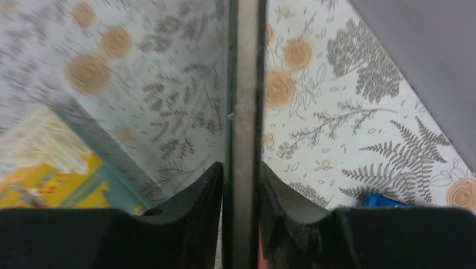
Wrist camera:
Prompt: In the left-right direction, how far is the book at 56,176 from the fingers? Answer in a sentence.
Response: With respect to the gripper tips, the lateral displacement of the book at 56,176 is 14.4 cm left.

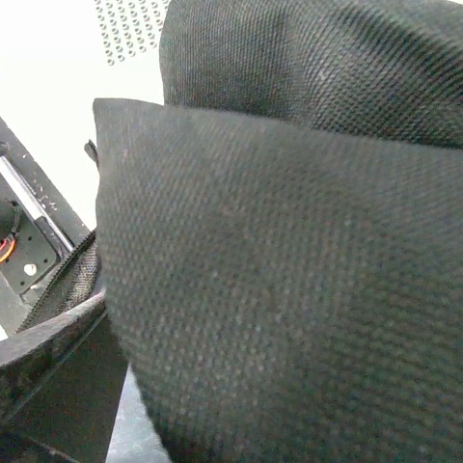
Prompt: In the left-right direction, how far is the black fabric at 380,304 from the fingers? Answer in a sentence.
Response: With respect to the gripper tips, the lateral displacement of the black fabric at 380,304 is 1.9 cm right.

